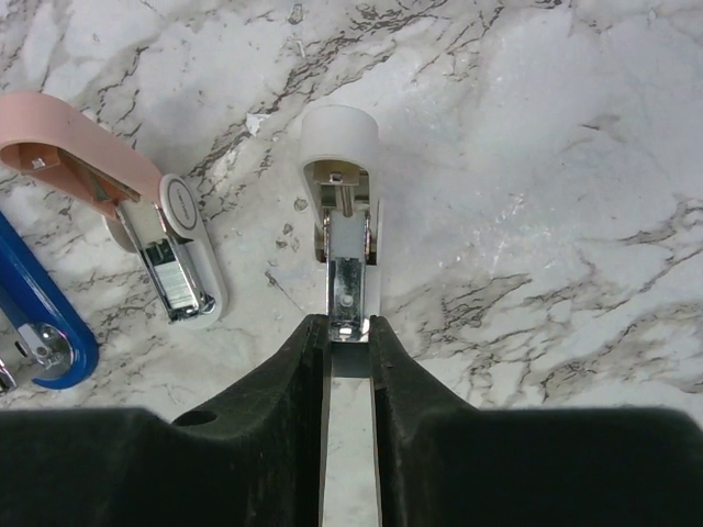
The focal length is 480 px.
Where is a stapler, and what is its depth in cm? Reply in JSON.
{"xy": [51, 143], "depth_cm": 13.0}
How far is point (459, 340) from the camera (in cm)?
21.2
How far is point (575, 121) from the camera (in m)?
0.186
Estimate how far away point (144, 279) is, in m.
0.211
